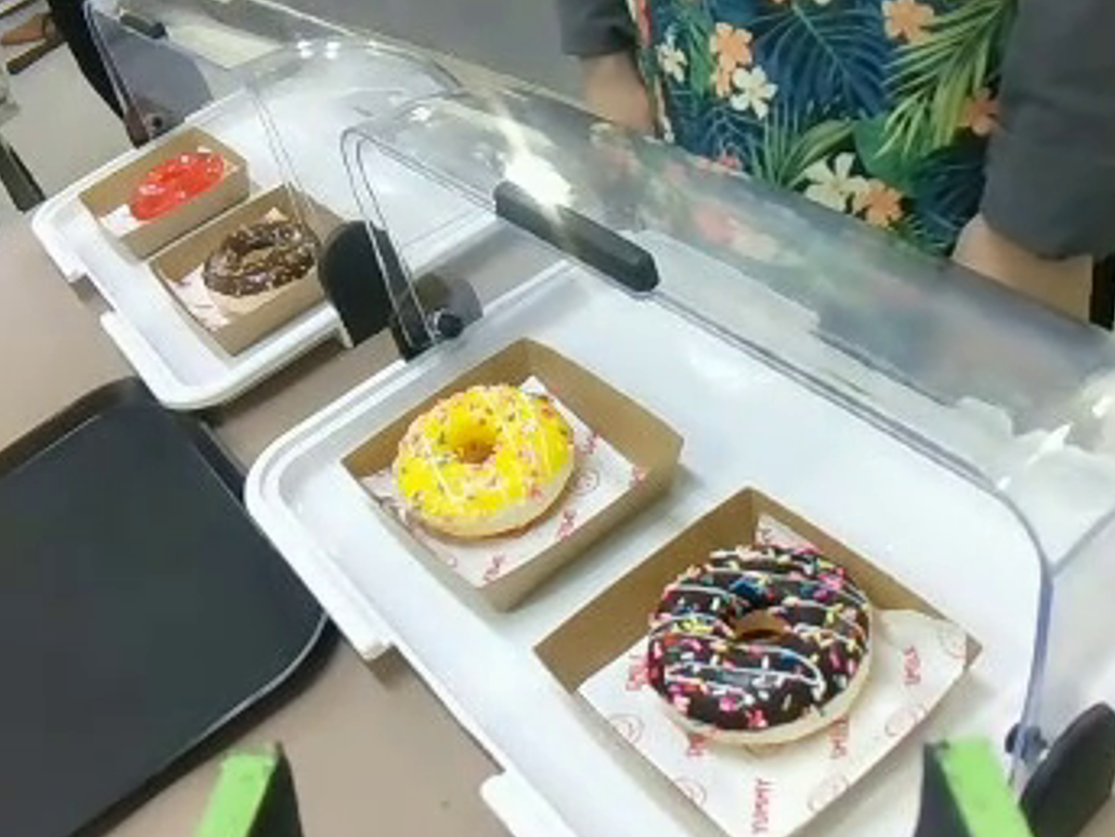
Q1. Estimate the offset from the camera to the yellow donut in inches, expressed along x right, y up, z backward.
A1. (-1.6, -1.0, -24.2)

